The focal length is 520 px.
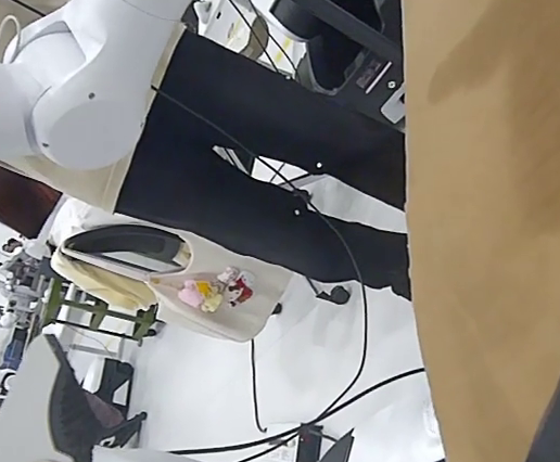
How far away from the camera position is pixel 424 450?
72.8 centimetres

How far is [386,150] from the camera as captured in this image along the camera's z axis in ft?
3.295

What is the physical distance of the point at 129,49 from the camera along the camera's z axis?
1.567 ft

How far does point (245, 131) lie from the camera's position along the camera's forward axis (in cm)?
96.7

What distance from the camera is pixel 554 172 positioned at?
0.146m

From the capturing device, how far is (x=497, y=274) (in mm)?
158

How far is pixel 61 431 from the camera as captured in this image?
92 millimetres

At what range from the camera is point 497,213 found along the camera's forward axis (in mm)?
167

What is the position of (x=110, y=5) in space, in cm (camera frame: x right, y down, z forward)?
(-13.8, -17.6, 45.7)

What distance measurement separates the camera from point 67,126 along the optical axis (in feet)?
1.650

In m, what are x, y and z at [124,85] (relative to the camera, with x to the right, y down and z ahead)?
(-0.140, -0.122, 0.498)

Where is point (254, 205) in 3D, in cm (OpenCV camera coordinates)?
(-5.2, -3.0, 100.0)
